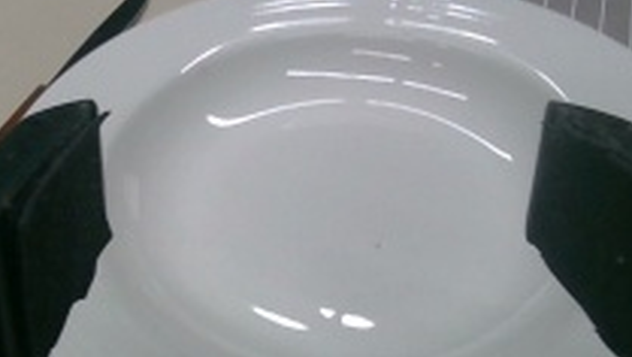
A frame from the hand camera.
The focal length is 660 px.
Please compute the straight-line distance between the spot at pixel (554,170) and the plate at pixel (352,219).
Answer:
Roughly 11.7 centimetres.
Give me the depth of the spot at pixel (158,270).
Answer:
Roughly 19.1 centimetres.
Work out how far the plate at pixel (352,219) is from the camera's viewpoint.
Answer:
Roughly 21.1 centimetres.
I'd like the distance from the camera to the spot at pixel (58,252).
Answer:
Roughly 7.9 centimetres.
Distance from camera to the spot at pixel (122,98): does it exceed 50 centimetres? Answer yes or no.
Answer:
No.
